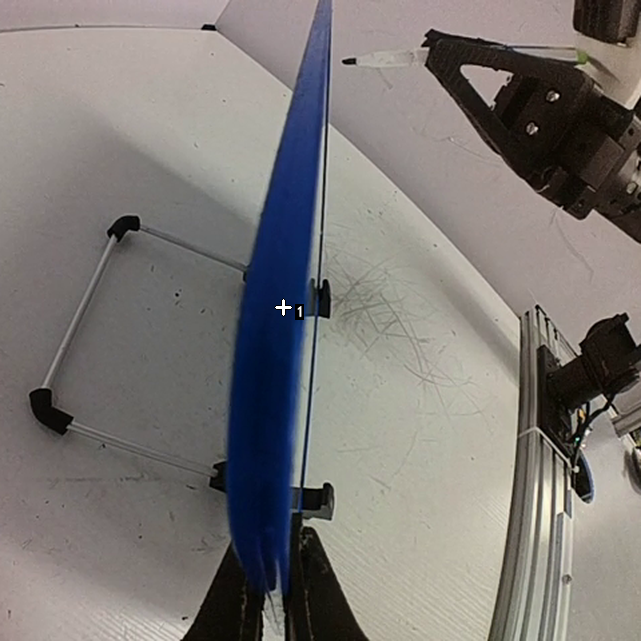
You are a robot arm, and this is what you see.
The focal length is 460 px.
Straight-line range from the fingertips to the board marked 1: seven centimetres.
